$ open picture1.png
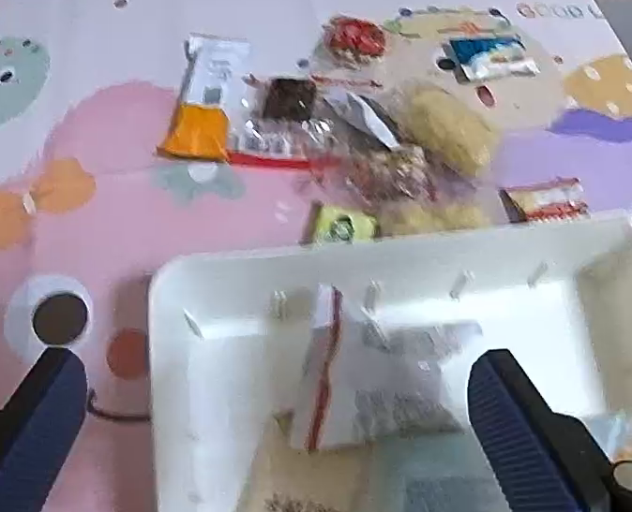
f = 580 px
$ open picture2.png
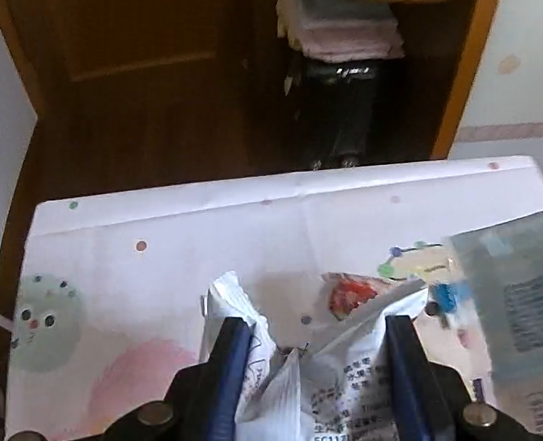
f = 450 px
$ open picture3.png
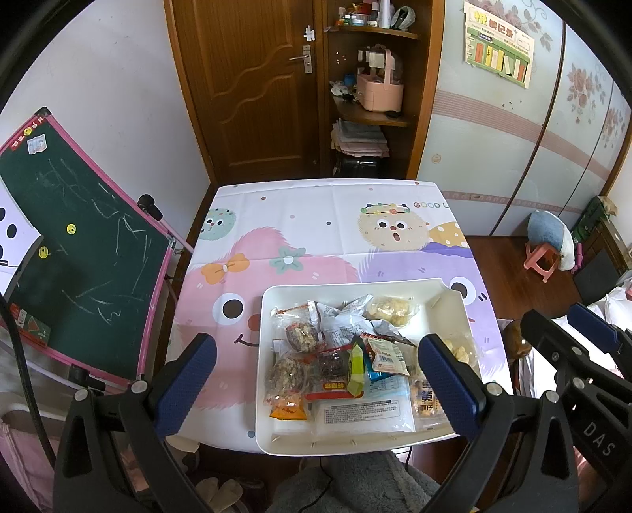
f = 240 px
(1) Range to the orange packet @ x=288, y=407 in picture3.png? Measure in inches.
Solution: 11.5 inches
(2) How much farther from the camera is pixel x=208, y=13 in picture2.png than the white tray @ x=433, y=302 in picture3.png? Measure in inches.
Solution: 35.5 inches
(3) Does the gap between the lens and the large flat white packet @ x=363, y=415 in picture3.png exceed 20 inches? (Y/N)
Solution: N
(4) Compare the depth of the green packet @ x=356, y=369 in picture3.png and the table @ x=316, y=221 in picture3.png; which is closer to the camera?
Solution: The green packet
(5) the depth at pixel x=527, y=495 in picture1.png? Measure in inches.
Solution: 3.4 inches
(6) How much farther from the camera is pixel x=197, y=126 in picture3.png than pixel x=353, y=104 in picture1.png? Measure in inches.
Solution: 34.4 inches
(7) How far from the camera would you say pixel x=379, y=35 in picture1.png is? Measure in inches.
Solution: 17.8 inches
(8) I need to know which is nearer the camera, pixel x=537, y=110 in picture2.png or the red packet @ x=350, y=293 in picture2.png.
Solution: The red packet @ x=350, y=293 in picture2.png
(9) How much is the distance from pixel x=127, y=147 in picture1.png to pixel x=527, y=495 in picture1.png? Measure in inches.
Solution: 15.7 inches
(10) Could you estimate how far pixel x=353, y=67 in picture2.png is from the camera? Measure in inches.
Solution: 41.9 inches
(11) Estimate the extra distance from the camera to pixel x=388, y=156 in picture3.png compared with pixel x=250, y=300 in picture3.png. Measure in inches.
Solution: 28.3 inches
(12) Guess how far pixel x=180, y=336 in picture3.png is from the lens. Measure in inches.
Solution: 15.8 inches
